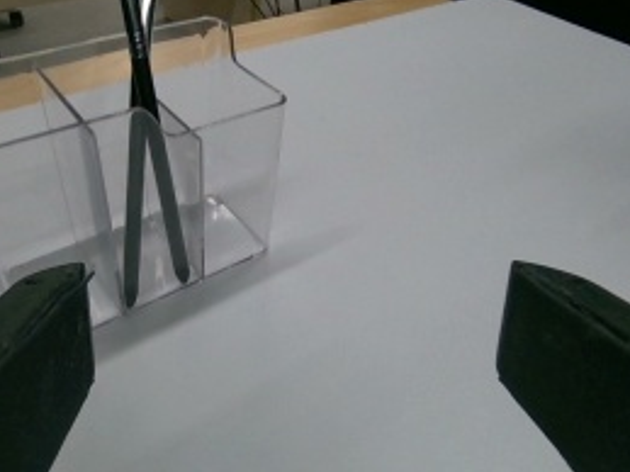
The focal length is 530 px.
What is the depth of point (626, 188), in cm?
33.2
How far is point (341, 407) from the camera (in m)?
0.213
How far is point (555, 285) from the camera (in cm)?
8.4
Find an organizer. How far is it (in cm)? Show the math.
Location: (30, 113)
Edges: (79, 44), (182, 285)
Size in pixels = √((182 − 79)² + (285 − 44)²) = 262 px
Real size ≈ 11.3 cm
Depth = focal length × real size / size in pixels = 530 × 11.3 / 262 = 22.9 cm
